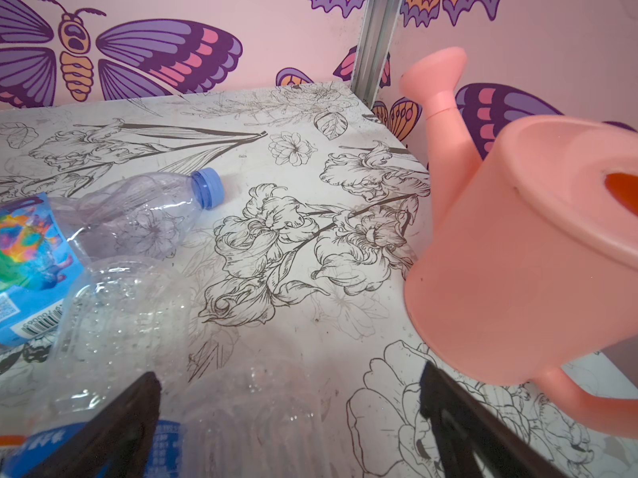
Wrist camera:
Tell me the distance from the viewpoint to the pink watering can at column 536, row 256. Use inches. 4.6 in.
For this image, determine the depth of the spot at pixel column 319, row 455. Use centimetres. 14.7 cm.
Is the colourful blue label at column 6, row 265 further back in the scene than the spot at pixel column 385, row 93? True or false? False.
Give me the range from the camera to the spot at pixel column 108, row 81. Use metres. 0.325 m.
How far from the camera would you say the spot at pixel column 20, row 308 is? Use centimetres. 12.6 cm.
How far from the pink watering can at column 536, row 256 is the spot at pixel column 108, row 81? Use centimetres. 46.5 cm.
